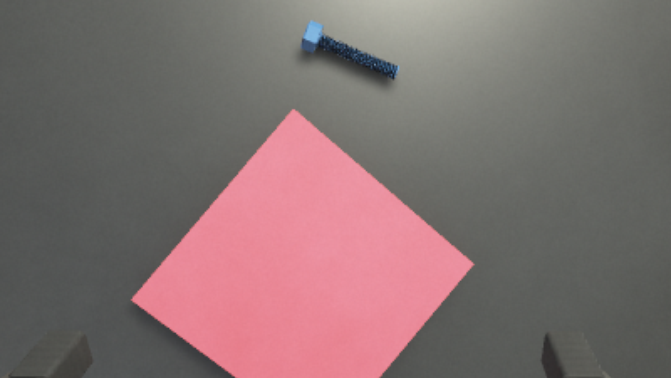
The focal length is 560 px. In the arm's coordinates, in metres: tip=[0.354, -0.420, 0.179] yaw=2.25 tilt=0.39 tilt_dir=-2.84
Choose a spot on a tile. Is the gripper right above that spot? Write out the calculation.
Tile: pixel (304, 278)
Where the gripper would land: (312, 281)
Error right in the image ≈ -0.002 m
Error up in the image ≈ 0.002 m
Image right, in the arm's axes = (cos(yaw), sin(yaw)) = (cos(2.25), sin(2.25)) = (-0.628, 0.778)
Image up, in the arm's axes = (-sin(yaw), cos(yaw)) = (-0.778, -0.628)
Move = error right × image right + error up × image up = -0.002 × (-0.628, 0.778) + 0.002 × (-0.778, -0.628) = (0.000, -0.003) m
Target = tip + move = (0.354, -0.420) + (0.000, -0.003) = (0.354, -0.423) m
Distance to move = √(0.000² + (-0.003)²) = 0.003 m
Lined up (within 0.02 m)? 0.003 < 0.02, so yes
